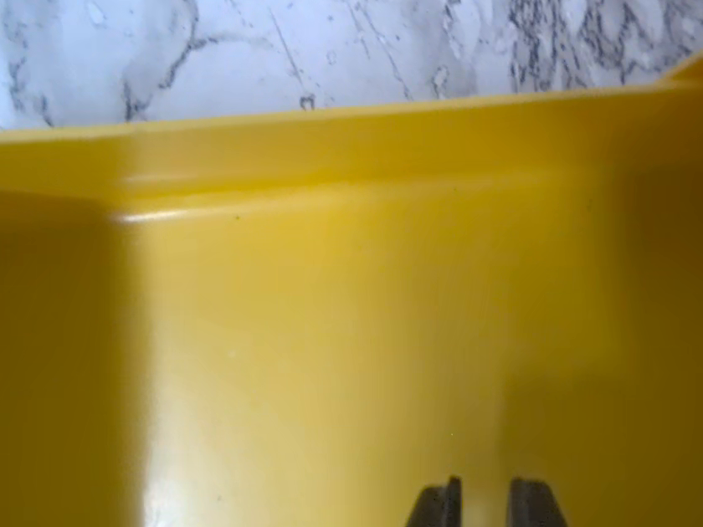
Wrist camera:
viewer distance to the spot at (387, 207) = 14.0 centimetres.
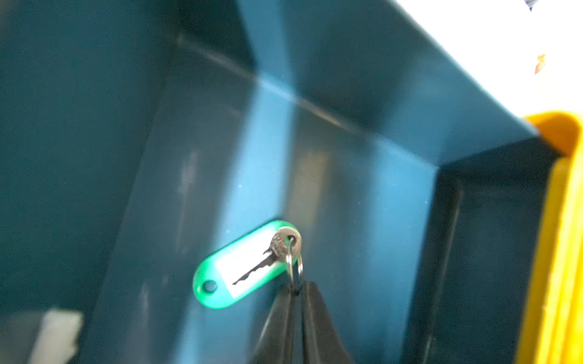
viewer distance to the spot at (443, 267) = 14.5 centimetres.
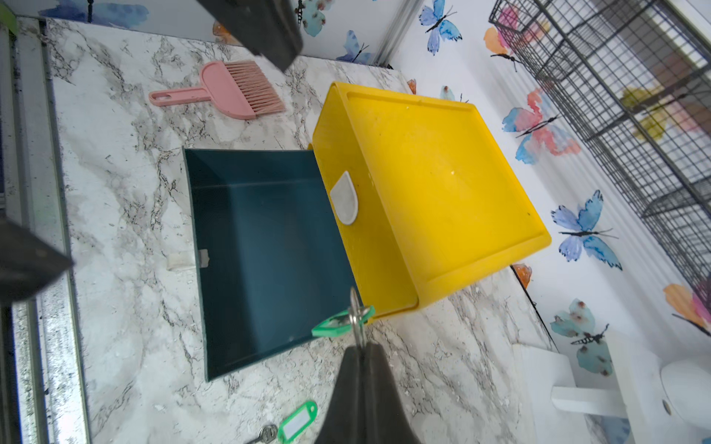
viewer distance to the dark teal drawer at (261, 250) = 27.3 centimetres.
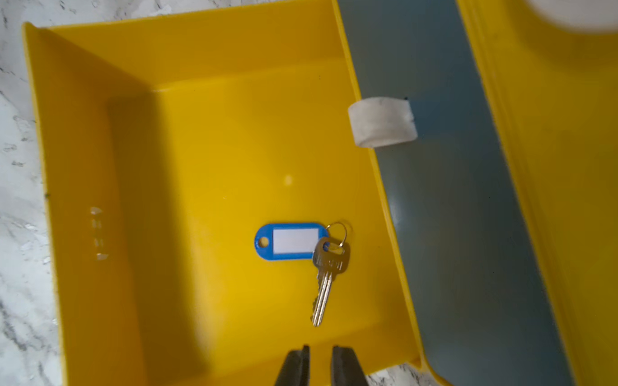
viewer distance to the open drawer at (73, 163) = 14.2 centimetres.
